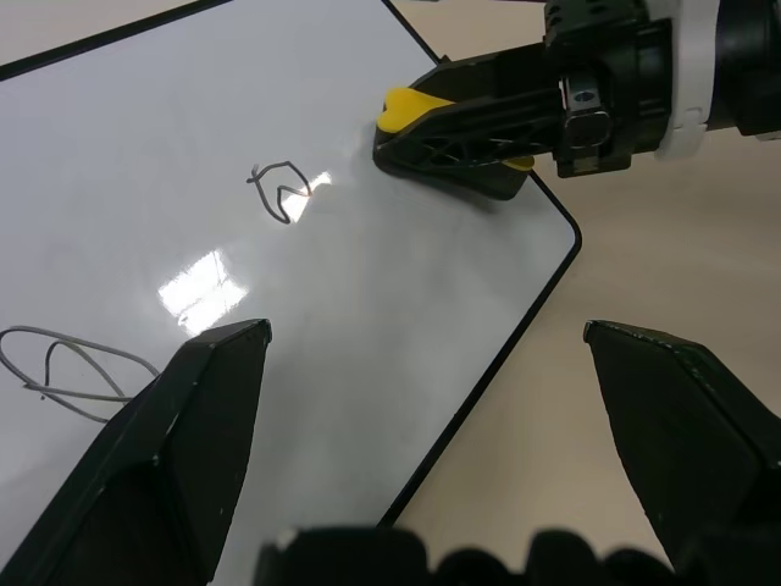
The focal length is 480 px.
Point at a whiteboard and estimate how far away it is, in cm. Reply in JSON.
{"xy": [394, 287], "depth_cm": 19.8}
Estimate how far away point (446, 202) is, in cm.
22.4
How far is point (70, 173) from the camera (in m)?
0.151
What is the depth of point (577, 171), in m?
0.182
